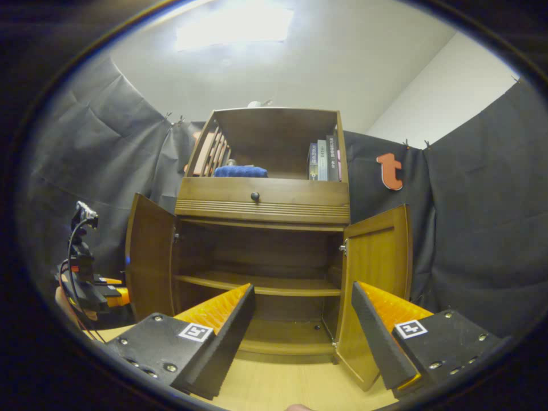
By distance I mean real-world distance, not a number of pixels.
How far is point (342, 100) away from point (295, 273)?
2529 millimetres

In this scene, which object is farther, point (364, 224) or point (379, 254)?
point (364, 224)

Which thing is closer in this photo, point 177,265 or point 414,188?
point 177,265

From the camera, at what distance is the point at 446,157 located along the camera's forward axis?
796 mm

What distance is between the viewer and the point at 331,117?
69.2 centimetres

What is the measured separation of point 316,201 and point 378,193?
0.675m

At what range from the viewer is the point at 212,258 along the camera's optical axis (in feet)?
2.588

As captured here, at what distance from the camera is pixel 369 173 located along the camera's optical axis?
1001 millimetres

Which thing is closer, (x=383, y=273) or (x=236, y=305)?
(x=236, y=305)

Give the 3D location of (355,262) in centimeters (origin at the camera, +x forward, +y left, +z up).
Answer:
(41.0, -20.3, -16.5)

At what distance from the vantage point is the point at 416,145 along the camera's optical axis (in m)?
1.150

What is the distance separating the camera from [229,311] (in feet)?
0.336

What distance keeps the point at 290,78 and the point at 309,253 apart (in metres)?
2.266

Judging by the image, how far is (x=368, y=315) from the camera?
91mm

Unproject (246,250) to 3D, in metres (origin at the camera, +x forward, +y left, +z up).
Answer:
(0.830, 0.132, -0.239)

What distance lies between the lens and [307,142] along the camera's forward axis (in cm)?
90.5

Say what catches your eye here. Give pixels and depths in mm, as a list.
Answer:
- wooden shoe cabinet (264,209): 517 mm
- blue cloth (241,171): 589 mm

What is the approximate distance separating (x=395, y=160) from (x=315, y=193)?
3.023 feet
